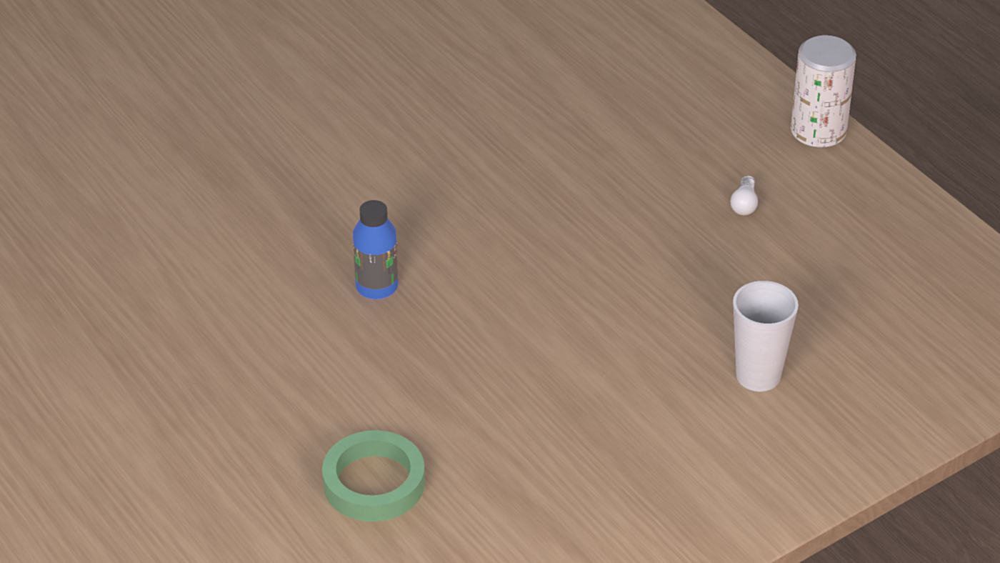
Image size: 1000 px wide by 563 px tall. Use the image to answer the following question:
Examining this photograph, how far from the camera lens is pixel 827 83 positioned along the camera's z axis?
287.6cm

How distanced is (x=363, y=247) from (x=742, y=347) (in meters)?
0.42

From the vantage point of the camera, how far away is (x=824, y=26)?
14.264ft

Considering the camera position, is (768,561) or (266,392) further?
(266,392)

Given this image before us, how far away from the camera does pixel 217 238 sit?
2.83 meters

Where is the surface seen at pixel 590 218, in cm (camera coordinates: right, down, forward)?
(10.3, -7.1, 285.6)

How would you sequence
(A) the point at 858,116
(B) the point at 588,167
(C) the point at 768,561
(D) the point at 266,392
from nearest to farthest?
(C) the point at 768,561 < (D) the point at 266,392 < (B) the point at 588,167 < (A) the point at 858,116

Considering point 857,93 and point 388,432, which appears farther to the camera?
point 857,93

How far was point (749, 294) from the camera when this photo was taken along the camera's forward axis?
262.6 centimetres

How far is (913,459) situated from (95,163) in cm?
101.7

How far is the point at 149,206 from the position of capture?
287.1 cm

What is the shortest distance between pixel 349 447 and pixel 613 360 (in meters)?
0.32

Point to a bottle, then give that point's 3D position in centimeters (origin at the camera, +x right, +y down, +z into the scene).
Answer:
[375, 252], at (-13.5, -3.1, 271.1)

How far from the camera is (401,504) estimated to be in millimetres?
2517

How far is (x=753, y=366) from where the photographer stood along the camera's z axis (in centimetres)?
262.6

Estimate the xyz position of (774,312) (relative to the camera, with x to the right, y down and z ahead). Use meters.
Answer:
(0.290, 0.033, 2.641)

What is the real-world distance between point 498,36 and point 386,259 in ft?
1.60

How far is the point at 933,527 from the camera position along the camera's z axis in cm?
350.9
